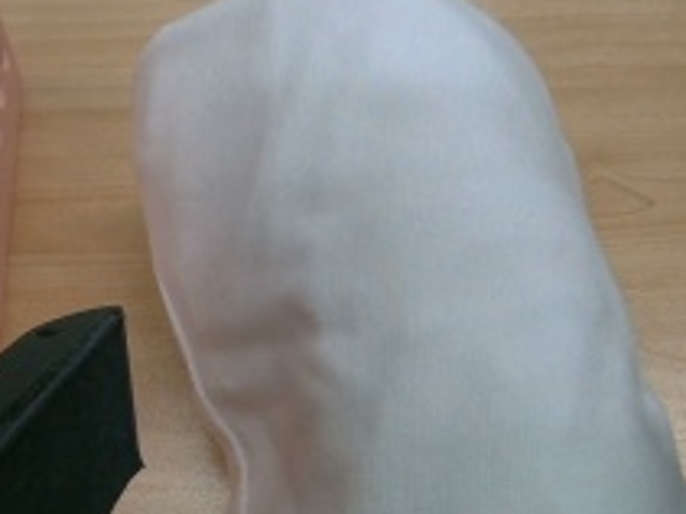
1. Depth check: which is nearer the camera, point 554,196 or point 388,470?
Point 388,470
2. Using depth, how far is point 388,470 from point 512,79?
Roughly 3.4 in
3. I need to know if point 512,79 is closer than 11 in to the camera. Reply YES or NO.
YES
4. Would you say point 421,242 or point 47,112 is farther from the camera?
Point 47,112
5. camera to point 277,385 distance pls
Roughly 5.1 in
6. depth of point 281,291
Roughly 5.0 in
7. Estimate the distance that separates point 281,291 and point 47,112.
Roughly 5.8 in
